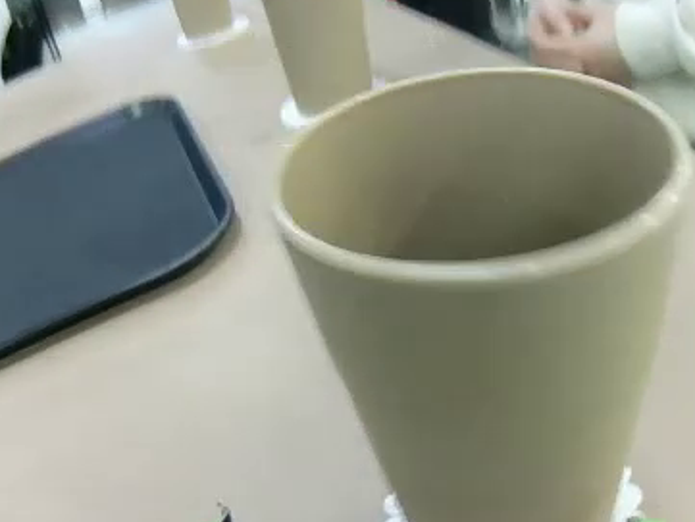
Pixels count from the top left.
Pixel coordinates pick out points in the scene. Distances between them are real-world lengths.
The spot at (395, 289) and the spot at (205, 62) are 28 inches apart.
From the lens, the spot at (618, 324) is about 5 inches away.
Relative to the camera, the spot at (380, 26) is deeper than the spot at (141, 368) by 15 inches.
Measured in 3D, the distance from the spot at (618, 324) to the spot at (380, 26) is 27 inches.
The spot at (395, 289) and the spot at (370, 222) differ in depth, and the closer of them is the spot at (395, 289).
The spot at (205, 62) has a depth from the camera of 30 inches.
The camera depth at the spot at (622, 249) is 4 inches.
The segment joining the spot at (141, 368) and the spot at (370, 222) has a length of 9 inches.
